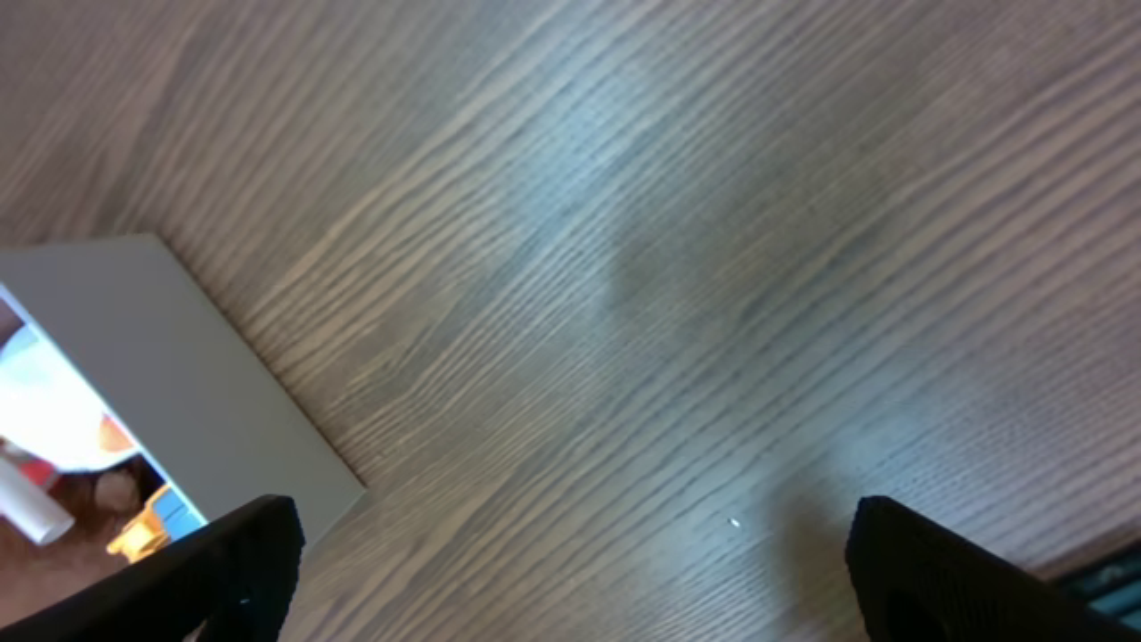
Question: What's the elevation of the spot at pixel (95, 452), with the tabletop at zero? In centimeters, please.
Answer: 7.0 cm

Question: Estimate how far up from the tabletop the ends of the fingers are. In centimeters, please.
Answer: 20.1 cm

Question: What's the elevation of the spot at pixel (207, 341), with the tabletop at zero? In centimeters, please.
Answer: 2.5 cm

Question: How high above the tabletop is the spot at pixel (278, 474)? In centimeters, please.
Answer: 4.6 cm

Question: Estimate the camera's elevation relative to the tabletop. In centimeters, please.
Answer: 28.4 cm

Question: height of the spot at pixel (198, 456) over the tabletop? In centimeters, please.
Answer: 7.5 cm

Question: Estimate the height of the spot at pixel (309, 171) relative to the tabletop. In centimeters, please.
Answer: 0.0 cm

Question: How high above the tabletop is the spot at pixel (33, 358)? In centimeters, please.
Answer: 7.0 cm

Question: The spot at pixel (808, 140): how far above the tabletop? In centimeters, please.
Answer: 0.0 cm

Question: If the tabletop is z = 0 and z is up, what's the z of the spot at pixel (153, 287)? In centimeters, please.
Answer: 3.0 cm

